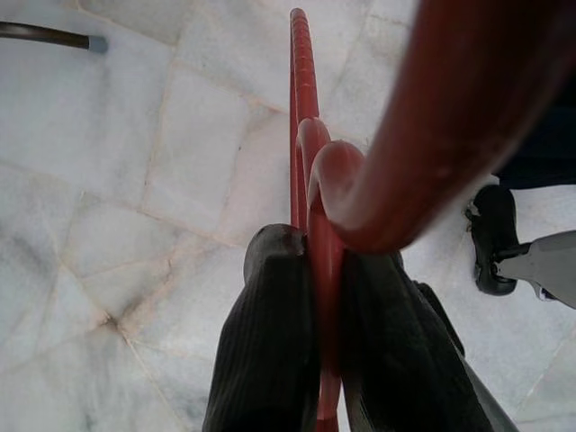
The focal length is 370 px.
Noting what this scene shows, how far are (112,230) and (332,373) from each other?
68.6cm

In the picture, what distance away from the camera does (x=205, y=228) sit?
666mm

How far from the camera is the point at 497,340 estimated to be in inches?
27.73

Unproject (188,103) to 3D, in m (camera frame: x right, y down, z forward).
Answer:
(-0.178, -0.195, 0.633)

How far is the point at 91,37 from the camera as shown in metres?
0.614

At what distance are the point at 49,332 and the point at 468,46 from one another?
843 millimetres

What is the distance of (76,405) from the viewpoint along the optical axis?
71.1 cm

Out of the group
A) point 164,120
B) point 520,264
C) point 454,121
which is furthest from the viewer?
point 164,120

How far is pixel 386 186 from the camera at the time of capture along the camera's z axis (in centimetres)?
8.4

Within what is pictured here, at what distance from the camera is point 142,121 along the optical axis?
0.639 m

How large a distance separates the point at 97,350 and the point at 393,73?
744mm

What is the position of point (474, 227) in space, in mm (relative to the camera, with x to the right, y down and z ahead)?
(311, 20, 623)

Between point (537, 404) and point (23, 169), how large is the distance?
1073mm

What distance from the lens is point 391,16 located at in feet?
2.006

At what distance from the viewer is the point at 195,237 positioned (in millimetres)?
669

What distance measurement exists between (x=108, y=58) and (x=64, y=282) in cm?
41.5

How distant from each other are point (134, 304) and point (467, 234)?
2.063 feet

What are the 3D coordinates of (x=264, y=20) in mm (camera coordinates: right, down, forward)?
(-46, -327, 611)

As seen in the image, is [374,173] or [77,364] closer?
[374,173]

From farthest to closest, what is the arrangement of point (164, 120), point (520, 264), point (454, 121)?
point (164, 120) → point (520, 264) → point (454, 121)

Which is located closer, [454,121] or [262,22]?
[454,121]

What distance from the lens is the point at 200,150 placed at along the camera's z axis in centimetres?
64.6
